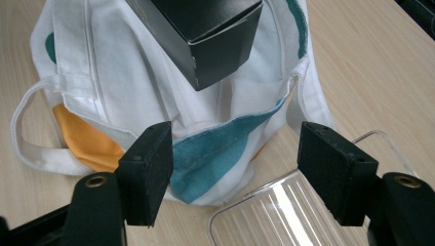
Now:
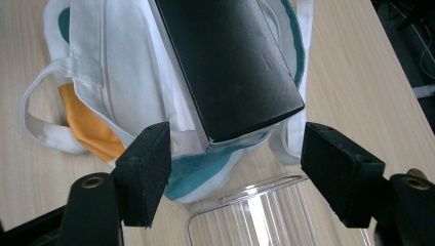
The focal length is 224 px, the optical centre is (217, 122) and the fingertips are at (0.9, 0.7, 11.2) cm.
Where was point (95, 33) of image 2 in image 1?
[83, 49]
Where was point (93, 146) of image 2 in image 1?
[95, 161]
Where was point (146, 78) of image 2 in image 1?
[141, 82]
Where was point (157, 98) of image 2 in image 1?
[156, 100]
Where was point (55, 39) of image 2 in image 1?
[45, 63]
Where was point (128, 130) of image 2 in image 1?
[129, 136]
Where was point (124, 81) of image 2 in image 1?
[119, 90]
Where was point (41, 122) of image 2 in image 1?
[39, 148]
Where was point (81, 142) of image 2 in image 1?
[82, 161]
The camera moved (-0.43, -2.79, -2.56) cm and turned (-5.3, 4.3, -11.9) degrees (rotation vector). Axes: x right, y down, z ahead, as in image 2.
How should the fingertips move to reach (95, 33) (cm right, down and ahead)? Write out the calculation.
Match in image 1: (83, 49)
Lens distortion: small
With the camera's turn undone = (83, 49) rotated by (5.3, -4.3, 11.9) degrees = (75, -10)
Shift in y = -10 - 33 = -43 px
Pixels from centre = -10 - 122 = -132 px
Depth = (focal length × move down - pixels from centre × move ahead) / shift = (224 × (-2.79) - (-132) × (-2.56)) / (-43) = (-624.96 - 337.92) / (-43) = -962.88 / (-43) = 22.4 cm
Right of the camera ≈ -12.3 cm
Down from the camera ≈ -9.1 cm
Offset = (right, down, depth) - fingertips = (-12.3, -9.1, 22.4) - (0.9, 0.7, 11.2) = (-13.2, -9.8, 11.2) cm
Between the fingers? no
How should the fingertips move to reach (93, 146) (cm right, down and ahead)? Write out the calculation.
Match in image 1: (95, 161)
Lens distortion: small
With the camera's turn undone = (95, 161) rotated by (5.3, -4.3, 11.9) degrees = (70, 113)
Shift in y = 113 - 146 = -33 px
Pixels from centre = 113 - 122 = -9 px
Depth = (focal length × move down - pixels from centre × move ahead) / shift = (224 × (-2.79) - (-9) × (-2.56)) / (-33) = (-624.96 - 23.04) / (-33) = -648 / (-33) = 19.6 cm
Right of the camera = (x - centre x) × depth / focal length = (93 - 217) × 19.6 / 224 = -10.8 cm
Down from the camera = (y - centre y) × depth / focal length = (146 - 122) × 19.6 / 224 = 2.1 cm
Offset = (right, down, depth) - fingertips = (-10.8, 2.1, 19.6) - (0.9, 0.7, 11.2) = (-11.7, 1.4, 8.4) cm
Between the fingers? no
